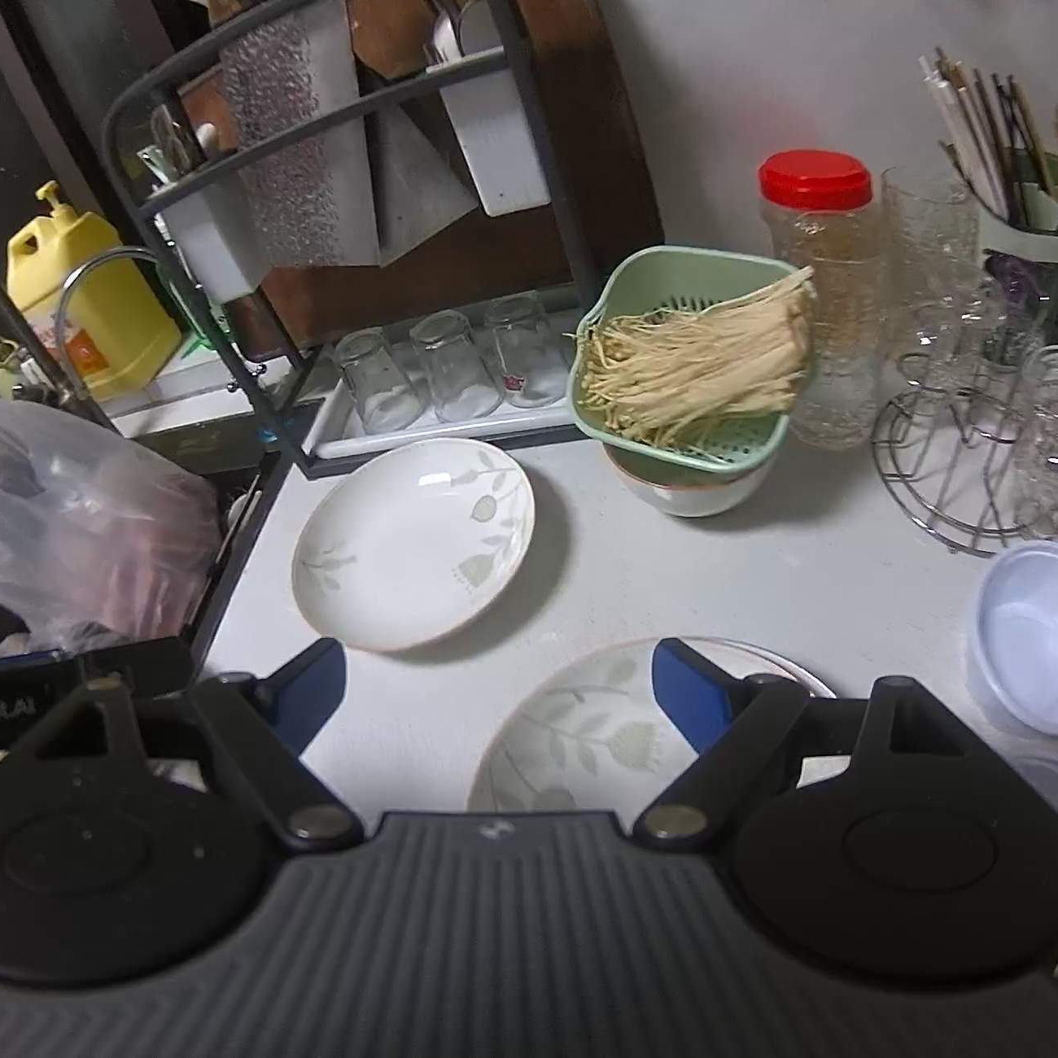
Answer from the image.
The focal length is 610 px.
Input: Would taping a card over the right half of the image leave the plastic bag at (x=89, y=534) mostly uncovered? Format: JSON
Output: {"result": "yes"}
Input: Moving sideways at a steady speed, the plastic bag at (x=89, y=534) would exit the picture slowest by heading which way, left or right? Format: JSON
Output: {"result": "right"}
